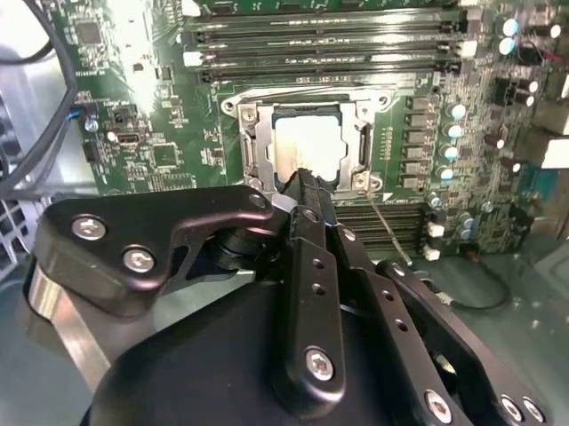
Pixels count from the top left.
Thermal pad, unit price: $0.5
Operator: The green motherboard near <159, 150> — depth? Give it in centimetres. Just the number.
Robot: 22.8
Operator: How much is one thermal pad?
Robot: $0.5
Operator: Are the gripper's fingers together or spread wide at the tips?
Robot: The fingertips are close together.
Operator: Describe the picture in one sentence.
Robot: A black robotic gripper with silver screws reaches over a green circuit board with a metal-framed processor socket and memory slots.
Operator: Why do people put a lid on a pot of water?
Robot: A lid traps heat so the water boils sooner.
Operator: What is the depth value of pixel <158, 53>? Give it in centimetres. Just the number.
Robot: 20.1
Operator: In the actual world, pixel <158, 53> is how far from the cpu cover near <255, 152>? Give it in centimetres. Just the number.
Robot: 7.9
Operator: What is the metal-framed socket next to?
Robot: It sits between two groups of long memory slots on the green board.
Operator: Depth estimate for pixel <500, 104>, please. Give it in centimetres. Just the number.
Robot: 21.0
